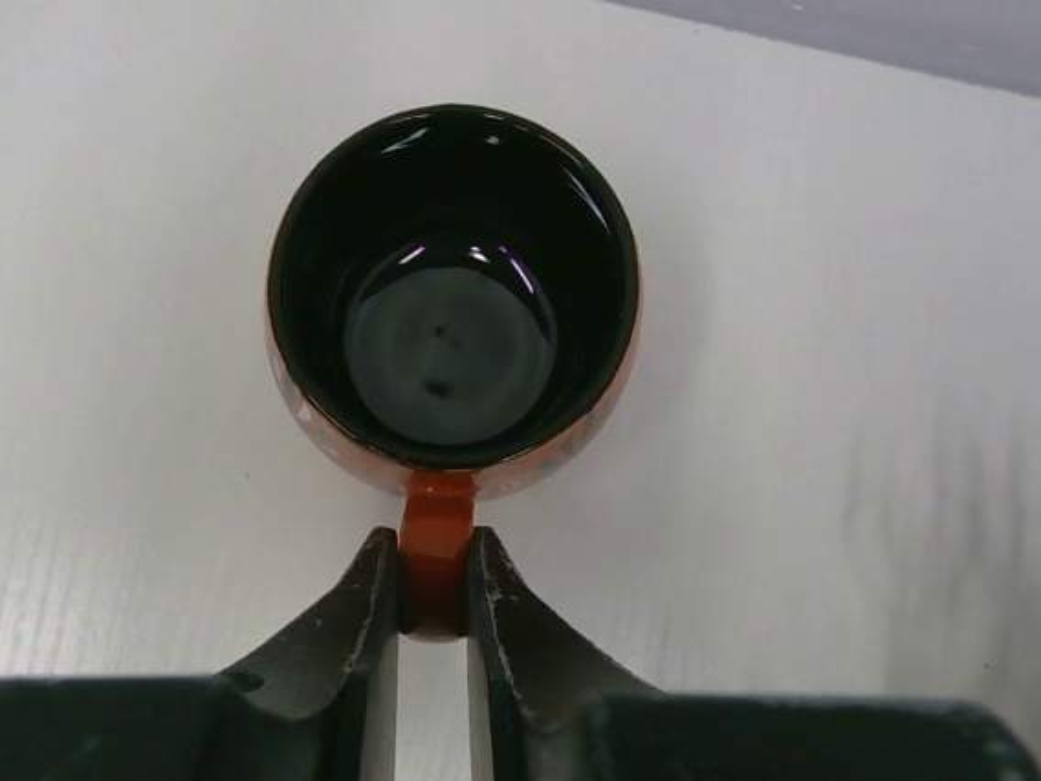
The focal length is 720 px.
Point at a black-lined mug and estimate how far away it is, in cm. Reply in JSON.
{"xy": [451, 312], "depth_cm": 17.9}
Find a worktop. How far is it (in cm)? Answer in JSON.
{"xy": [52, 275], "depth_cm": 19.1}
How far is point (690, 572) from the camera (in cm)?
18.9
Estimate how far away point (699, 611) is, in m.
0.187
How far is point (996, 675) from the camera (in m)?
0.189
